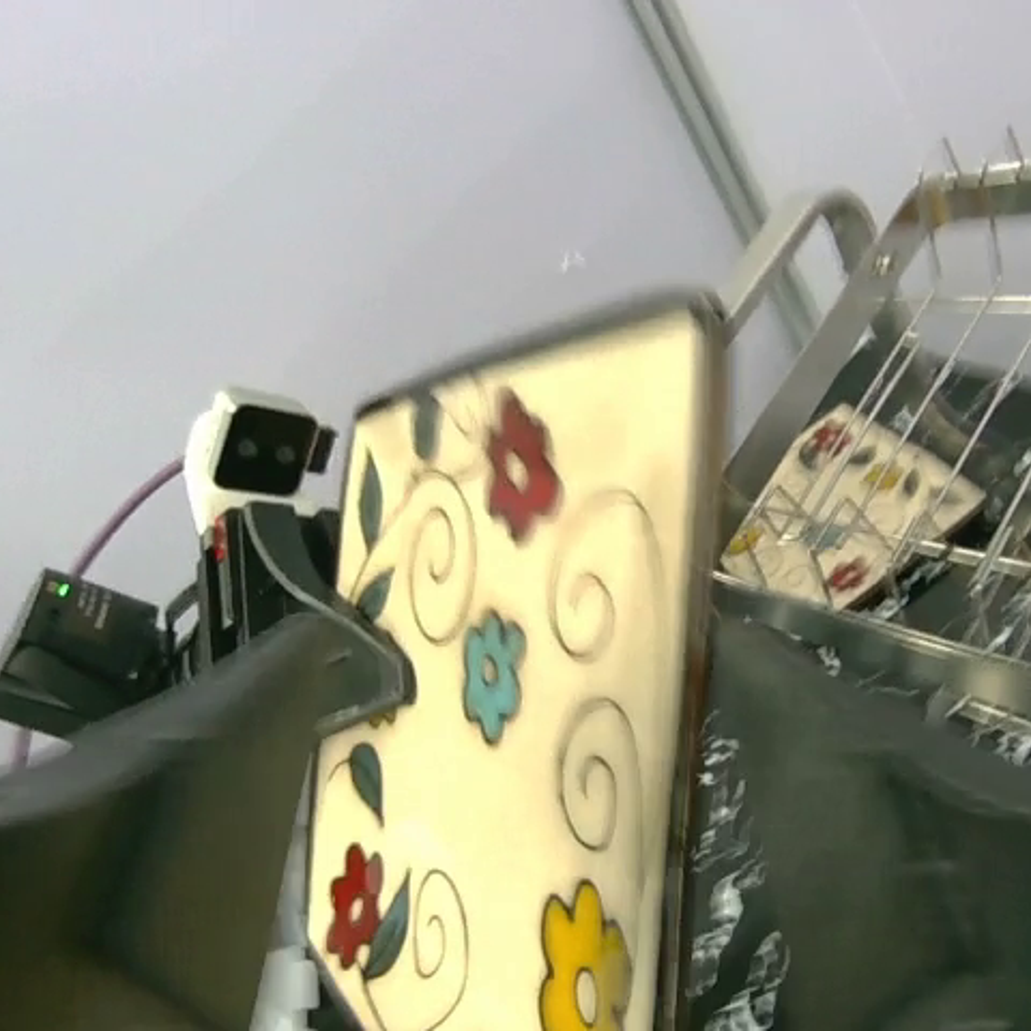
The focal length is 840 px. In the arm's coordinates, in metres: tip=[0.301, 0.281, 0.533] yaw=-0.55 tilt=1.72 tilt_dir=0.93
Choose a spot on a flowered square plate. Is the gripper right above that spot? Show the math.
Flowered square plate: pixel (531, 499)
Where the gripper would land: (627, 749)
Error right in the image ≈ -0.012 m
Error up in the image ≈ 0.070 m
Image right, in the arm's axes = (cos(yaw), sin(yaw)) = (cos(-0.55), sin(-0.55)) = (0.853, -0.523)
Image up, in the arm's axes = (-sin(yaw), cos(yaw)) = (0.523, 0.853)
Move = error right * image right + error up * image up = -0.012 * (0.853, -0.523) + 0.070 * (0.523, 0.853) = (0.026, 0.066) m
Target = tip + move = (0.301, 0.281) + (0.026, 0.066) = (0.327, 0.347) m
Length of the move = sqrt(0.026^2 + 0.066^2) = 0.071 m
Lined up (within 0.02 m)? 0.071 >= 0.02, so no
